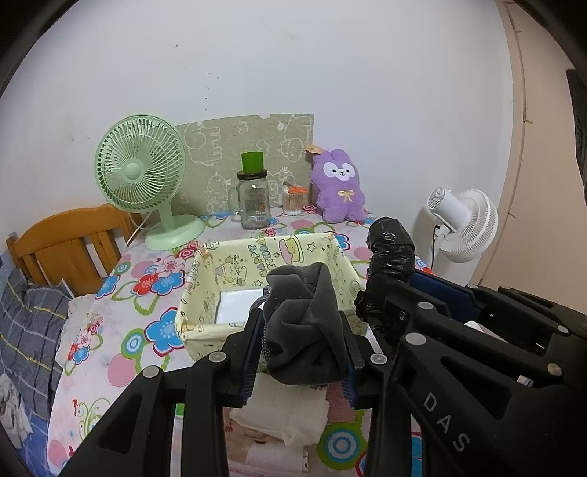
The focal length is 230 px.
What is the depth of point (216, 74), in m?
0.434
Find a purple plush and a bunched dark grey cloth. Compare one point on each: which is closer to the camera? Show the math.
Purple plush: at (339, 187), depth ≈ 56.3 cm
Bunched dark grey cloth: at (308, 323), depth ≈ 8.2 cm
Compare the depths: 8.2 < 56.3
Answer: bunched dark grey cloth
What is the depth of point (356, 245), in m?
0.495
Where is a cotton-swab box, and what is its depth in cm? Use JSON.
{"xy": [295, 200], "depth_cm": 60.4}
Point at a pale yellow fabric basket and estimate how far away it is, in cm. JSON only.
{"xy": [228, 267], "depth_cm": 32.7}
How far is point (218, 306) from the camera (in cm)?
32.9
